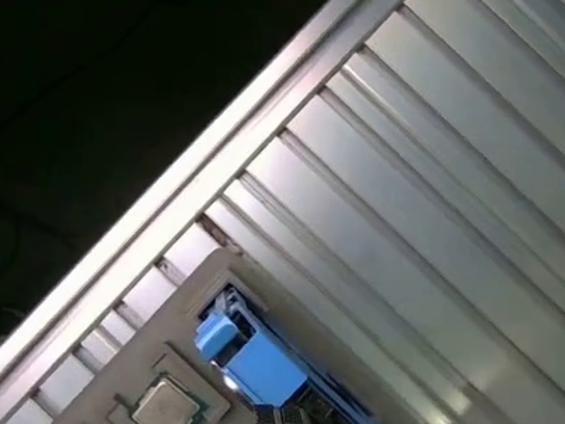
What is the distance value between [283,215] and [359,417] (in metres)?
0.156

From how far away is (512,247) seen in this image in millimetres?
390

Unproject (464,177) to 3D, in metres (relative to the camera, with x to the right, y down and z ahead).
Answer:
(0.124, -0.024, 0.390)

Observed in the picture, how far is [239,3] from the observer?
1230mm

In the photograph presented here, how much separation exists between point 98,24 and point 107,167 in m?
0.316

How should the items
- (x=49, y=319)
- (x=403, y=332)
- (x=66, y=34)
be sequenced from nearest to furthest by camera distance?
(x=49, y=319) → (x=403, y=332) → (x=66, y=34)

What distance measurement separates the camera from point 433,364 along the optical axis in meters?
0.382

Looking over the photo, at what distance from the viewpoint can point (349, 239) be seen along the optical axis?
380mm

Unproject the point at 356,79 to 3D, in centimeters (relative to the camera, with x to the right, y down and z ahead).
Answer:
(5.0, -9.1, 38.6)

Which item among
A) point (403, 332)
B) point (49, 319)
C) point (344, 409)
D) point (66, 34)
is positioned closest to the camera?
point (344, 409)

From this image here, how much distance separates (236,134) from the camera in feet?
1.234

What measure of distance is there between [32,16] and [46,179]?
1.175 ft

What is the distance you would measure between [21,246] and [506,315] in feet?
3.444

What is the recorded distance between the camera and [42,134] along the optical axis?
1167 mm

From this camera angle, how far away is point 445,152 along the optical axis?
1.277ft

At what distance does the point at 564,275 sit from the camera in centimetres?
39.4

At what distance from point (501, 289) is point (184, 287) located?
8.46 inches

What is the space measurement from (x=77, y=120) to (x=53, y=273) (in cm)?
33.6

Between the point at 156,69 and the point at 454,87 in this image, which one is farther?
the point at 156,69

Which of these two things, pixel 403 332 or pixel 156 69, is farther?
pixel 156 69

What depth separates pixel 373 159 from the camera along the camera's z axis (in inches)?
15.11

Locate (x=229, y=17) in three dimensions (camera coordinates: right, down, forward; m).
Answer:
(-0.119, -0.431, 1.226)
